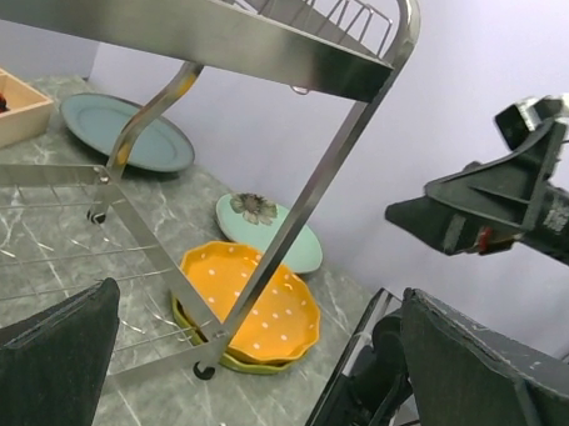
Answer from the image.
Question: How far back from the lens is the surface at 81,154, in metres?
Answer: about 0.752 metres

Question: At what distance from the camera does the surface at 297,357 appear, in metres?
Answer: about 0.565 metres

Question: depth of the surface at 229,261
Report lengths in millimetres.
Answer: about 663 millimetres

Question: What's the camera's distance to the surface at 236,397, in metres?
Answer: about 0.523 metres

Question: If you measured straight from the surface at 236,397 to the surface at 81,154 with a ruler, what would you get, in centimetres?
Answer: about 45.3 centimetres

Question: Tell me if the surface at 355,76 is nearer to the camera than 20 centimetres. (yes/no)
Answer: no

